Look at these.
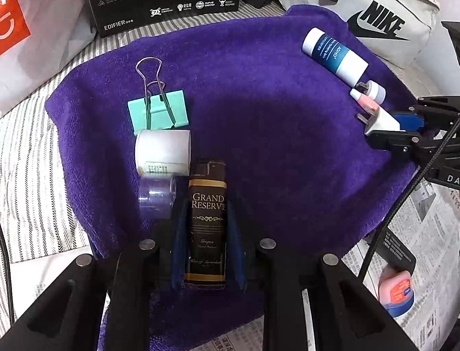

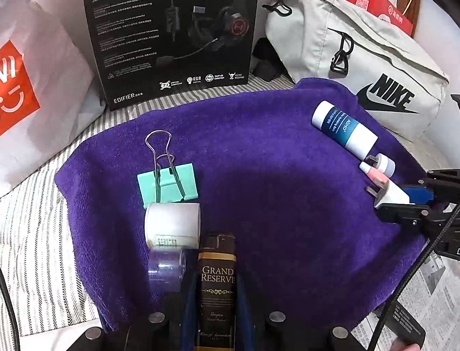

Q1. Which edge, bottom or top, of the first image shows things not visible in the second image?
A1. Bottom

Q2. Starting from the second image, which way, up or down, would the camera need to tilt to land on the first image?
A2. Down

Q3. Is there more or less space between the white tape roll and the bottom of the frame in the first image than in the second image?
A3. More

